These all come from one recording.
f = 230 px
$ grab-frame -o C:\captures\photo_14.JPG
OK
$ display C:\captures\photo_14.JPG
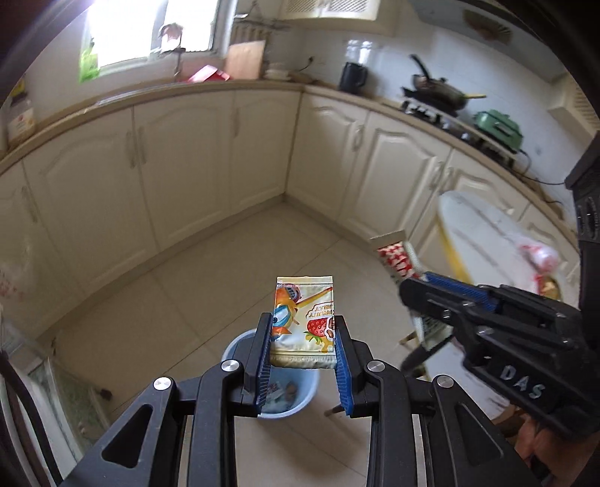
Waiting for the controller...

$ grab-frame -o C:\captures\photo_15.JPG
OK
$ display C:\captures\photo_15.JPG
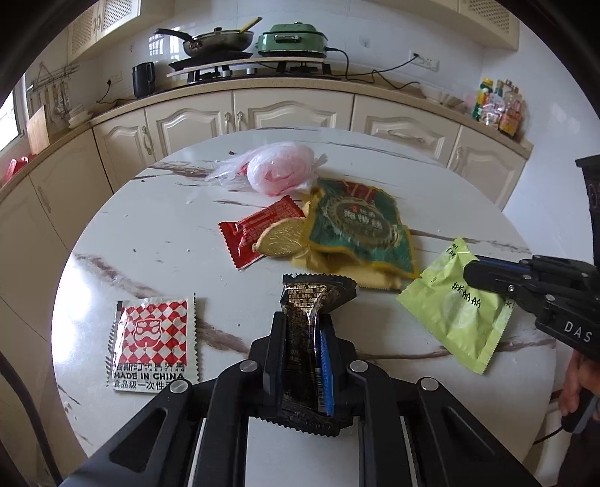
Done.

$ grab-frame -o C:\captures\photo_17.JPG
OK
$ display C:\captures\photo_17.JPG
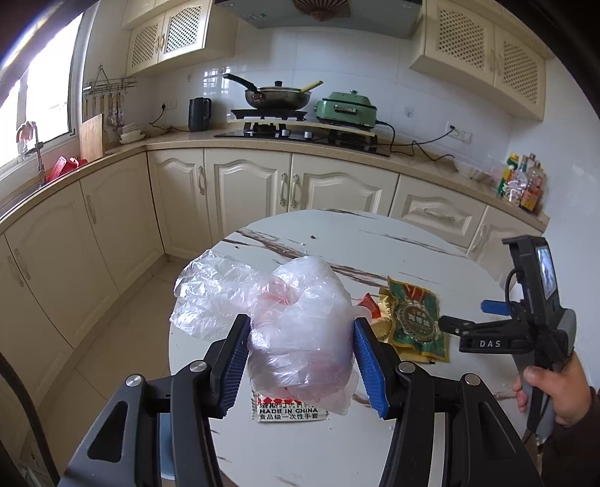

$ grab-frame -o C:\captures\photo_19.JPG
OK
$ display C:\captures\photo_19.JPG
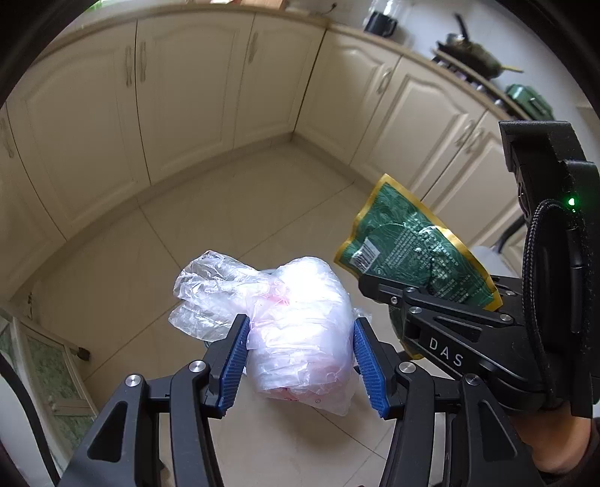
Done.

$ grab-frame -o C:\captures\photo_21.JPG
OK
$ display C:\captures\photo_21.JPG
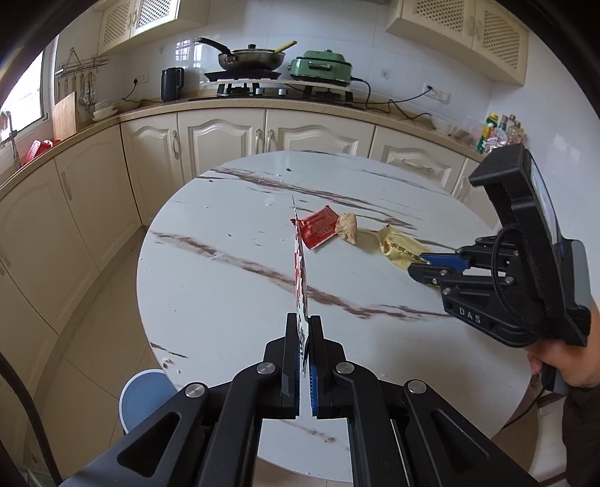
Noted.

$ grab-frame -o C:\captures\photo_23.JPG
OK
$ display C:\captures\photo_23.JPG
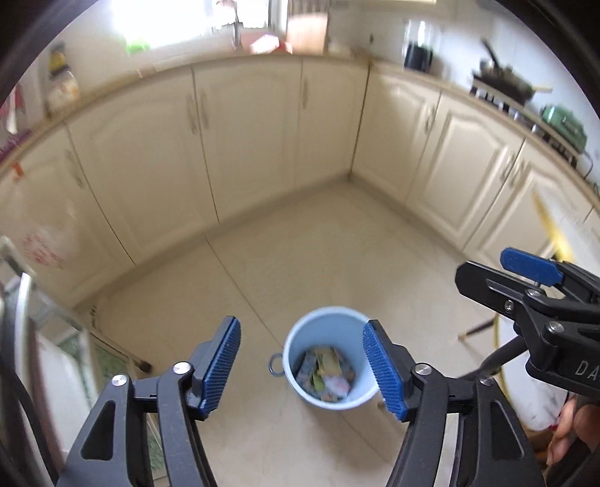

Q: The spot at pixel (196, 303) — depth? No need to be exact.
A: approx. 89 centimeters
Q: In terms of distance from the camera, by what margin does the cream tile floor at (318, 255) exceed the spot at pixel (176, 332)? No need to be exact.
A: approx. 28 centimeters
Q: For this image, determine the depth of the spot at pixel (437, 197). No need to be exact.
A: approx. 107 centimeters
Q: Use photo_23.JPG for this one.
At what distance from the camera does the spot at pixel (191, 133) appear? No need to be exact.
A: approx. 67 centimeters
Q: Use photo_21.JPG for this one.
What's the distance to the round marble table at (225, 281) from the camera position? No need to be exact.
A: approx. 21 centimeters
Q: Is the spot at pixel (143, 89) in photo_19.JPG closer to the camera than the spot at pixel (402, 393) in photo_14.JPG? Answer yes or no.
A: no
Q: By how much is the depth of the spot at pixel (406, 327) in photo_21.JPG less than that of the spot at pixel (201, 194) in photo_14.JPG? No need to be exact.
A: 84 centimeters
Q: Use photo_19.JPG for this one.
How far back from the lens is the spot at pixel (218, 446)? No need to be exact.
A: approx. 53 centimeters
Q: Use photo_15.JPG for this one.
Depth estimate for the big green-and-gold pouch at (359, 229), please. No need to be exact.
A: approx. 19 centimeters
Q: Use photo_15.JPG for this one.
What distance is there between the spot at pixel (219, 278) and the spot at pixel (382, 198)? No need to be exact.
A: approx. 17 centimeters
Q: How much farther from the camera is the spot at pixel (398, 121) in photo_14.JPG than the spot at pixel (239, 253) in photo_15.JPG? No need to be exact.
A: 67 centimeters
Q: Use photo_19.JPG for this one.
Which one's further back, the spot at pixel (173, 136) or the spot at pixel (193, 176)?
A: the spot at pixel (193, 176)
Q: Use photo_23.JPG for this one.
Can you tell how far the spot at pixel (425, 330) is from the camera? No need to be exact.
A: approx. 86 centimeters
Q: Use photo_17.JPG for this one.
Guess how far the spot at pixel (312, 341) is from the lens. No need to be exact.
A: approx. 11 centimeters
